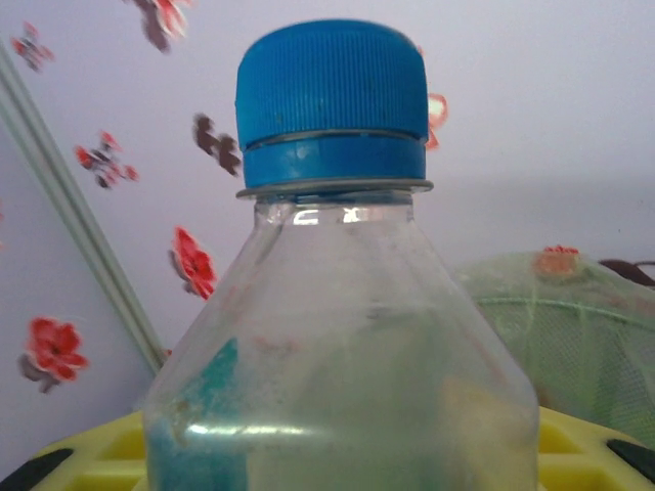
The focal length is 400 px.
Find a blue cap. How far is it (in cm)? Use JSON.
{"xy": [333, 91], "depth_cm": 7.2}
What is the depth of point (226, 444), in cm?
5.7
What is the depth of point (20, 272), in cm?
55.1
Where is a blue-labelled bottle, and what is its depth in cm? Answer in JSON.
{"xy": [338, 367], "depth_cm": 6.4}
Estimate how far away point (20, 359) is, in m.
0.559
